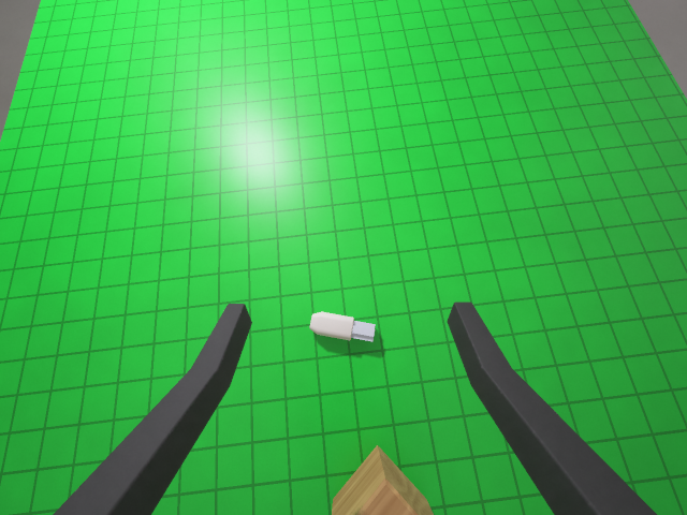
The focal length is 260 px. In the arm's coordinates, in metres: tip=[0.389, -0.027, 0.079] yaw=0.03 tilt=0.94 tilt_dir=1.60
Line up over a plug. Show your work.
Plug: pixel (341, 326)
Spot straight below the gripper: (349, 320)
Gap right in the picture ~ -0.005 m
Gap up in the picture ~ -0.004 m
Picture right, in the arm's axes = (cos(yaw), sin(yaw)) = (cos(0.03), sin(0.03)) = (1.000, 0.030)
Picture up, in the arm's axes = (-sin(yaw), cos(yaw)) = (-0.030, 1.000)
Move = gap right * picture right + gap up * picture up = -0.005 * (1.000, 0.030) + (-0.004) * (-0.030, 1.000) = (-0.005, -0.004) m
New position = tip + move = (0.389, -0.027) + (-0.005, -0.004) = (0.384, -0.031) m
Length of the move = sqrt((-0.005)**2 + (-0.004)**2) = 0.006 m
Already lined up (within 0.02 m)? 0.006 < 0.02, so yes
